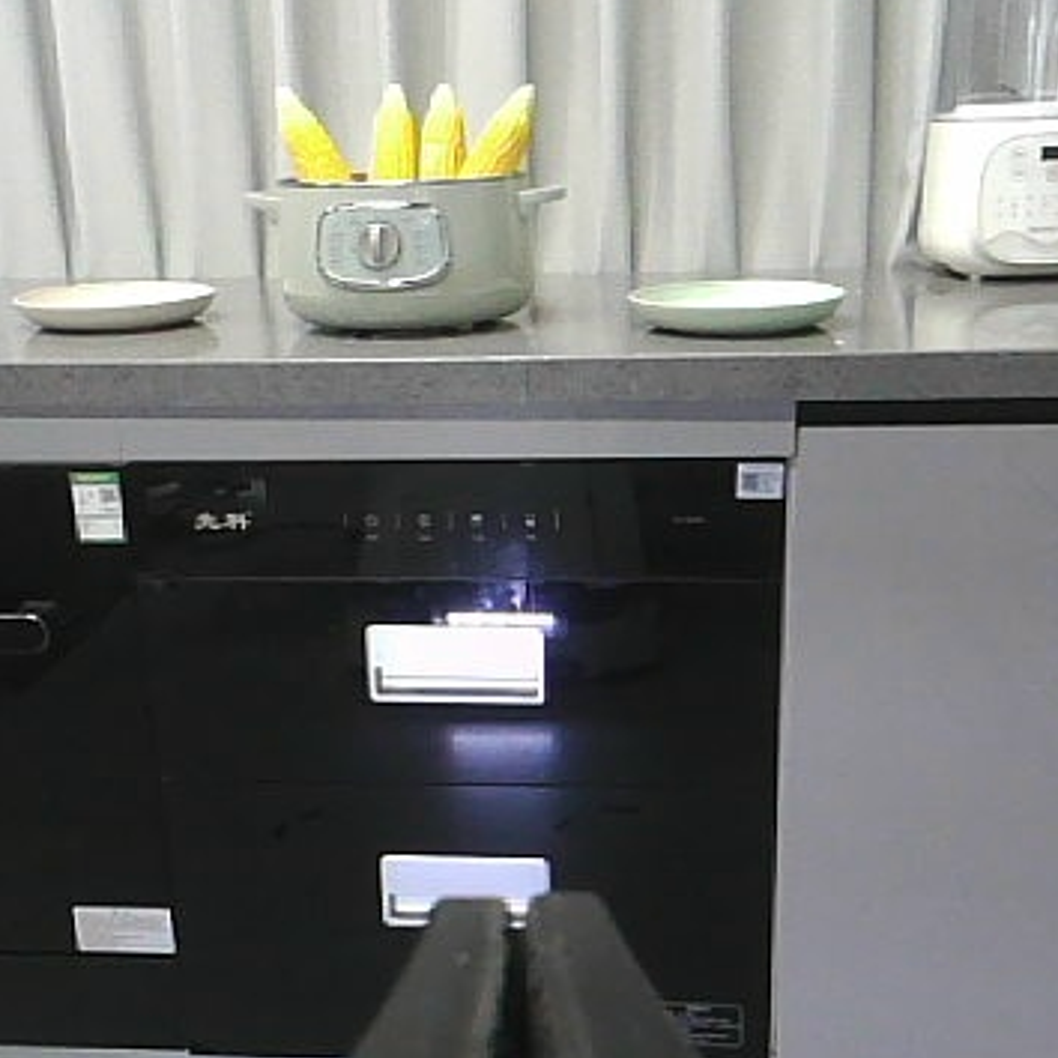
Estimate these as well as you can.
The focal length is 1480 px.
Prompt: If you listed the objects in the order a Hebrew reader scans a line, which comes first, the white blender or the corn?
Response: The white blender.

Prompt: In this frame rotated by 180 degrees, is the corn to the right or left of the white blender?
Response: Right.

